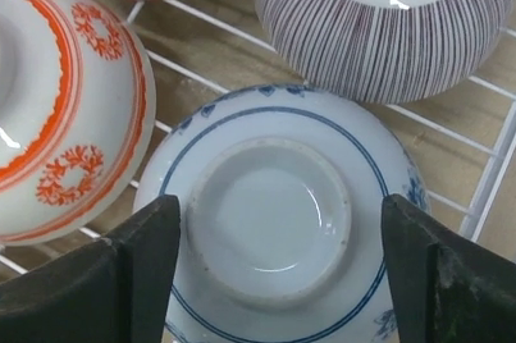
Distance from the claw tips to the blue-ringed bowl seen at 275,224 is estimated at 0.6 cm.
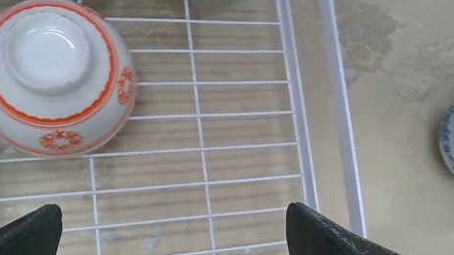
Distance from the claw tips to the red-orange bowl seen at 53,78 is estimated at 12.0 cm.
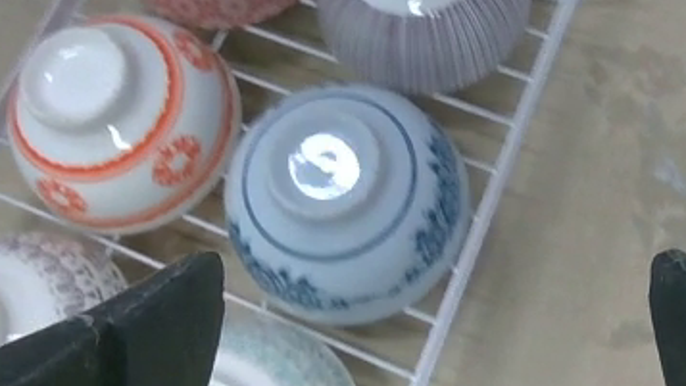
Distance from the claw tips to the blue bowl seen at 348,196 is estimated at 16.3 cm.
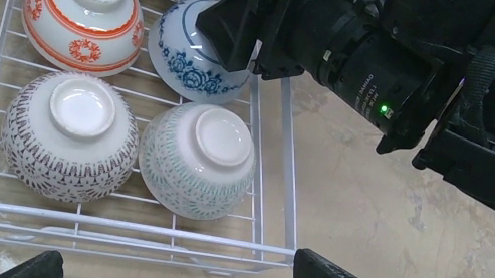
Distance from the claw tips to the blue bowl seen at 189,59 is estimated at 26.6 cm.
